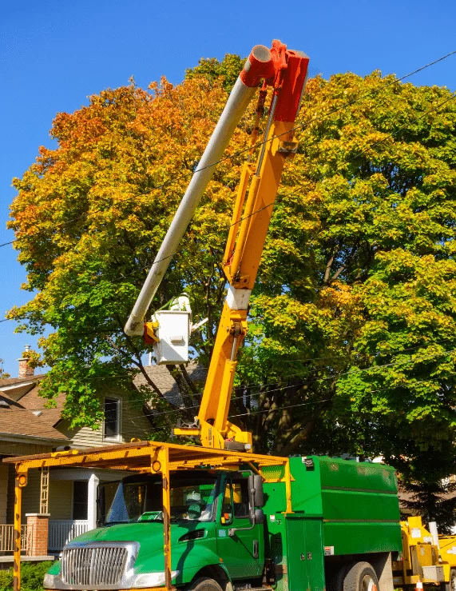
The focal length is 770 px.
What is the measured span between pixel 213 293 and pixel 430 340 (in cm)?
635

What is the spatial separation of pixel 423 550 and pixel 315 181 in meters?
12.5

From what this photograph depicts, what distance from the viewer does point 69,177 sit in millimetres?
22891

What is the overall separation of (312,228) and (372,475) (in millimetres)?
9479

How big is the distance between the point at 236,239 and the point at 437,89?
17.1 m

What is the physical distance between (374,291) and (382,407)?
3.30 m

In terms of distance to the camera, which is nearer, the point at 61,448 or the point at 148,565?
the point at 148,565

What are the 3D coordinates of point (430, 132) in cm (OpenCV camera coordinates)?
(673, -542, 2561)

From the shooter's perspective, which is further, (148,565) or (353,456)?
(353,456)

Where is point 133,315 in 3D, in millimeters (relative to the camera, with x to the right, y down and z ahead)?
(-1607, 340, 13117)

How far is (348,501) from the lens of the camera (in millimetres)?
12789

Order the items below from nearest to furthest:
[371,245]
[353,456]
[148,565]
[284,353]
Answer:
[148,565] < [284,353] < [371,245] < [353,456]

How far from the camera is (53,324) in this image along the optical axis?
2222 cm

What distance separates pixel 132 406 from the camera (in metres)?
26.3

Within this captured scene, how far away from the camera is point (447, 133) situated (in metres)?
25.7

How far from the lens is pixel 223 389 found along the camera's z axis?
1283 centimetres

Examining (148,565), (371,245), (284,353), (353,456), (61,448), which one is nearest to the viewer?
(148,565)

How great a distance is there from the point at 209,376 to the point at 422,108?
16720 mm

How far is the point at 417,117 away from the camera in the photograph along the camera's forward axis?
2566 cm

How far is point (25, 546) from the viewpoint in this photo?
66.1 ft

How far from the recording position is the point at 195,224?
848 inches

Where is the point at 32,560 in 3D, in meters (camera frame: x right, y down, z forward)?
(-4.94, 6.67, 19.42)

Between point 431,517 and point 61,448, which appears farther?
point 431,517
